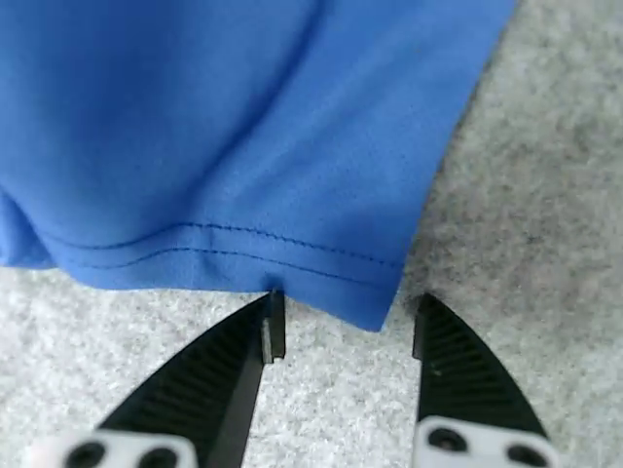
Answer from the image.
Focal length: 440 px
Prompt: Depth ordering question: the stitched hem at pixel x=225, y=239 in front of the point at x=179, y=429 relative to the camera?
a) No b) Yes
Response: a)

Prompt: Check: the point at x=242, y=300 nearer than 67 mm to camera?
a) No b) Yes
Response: a)

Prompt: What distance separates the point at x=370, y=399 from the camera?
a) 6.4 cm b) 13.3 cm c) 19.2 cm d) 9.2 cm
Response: b)

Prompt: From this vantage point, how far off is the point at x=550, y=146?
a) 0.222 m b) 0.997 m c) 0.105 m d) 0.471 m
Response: c)

